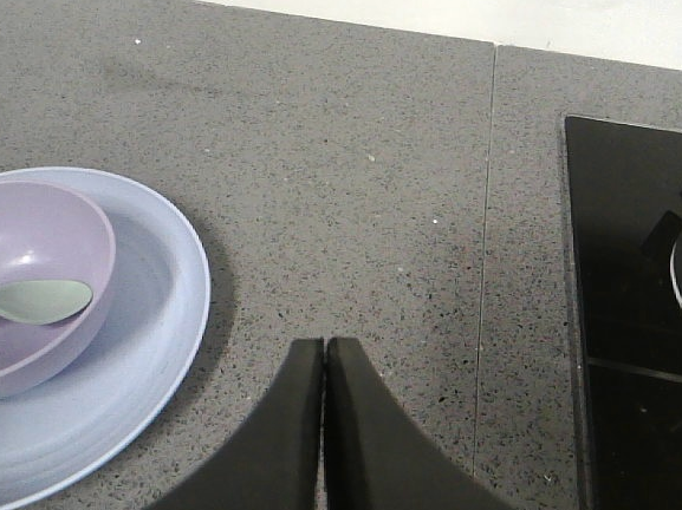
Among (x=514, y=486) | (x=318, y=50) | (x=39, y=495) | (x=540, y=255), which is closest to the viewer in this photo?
(x=39, y=495)

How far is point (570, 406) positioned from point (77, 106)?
430mm

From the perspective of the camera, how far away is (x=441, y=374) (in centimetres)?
34.1

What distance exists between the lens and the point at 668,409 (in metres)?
0.333

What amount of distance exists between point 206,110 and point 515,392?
12.82 inches

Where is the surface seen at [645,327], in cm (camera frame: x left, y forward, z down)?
(-18.3, 36.5, 4.3)

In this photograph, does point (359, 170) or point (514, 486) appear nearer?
point (514, 486)

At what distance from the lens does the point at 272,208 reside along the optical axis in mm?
419

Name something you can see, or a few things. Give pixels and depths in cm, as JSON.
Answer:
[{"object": "cooktop", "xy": [635, 326], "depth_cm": 36.5}, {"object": "plate", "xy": [156, 313], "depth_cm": 35.1}]

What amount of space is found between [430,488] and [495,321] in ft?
1.010

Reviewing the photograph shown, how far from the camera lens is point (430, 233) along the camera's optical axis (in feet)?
1.343

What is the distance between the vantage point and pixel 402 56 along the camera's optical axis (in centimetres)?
55.0

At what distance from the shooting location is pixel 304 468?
0.245 feet

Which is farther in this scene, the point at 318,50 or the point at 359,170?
the point at 318,50

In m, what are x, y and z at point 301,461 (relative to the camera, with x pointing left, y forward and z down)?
(0.005, 0.076, 0.026)

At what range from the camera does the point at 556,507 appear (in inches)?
11.79

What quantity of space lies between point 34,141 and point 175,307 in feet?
0.702

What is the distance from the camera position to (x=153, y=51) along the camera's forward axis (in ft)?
1.780
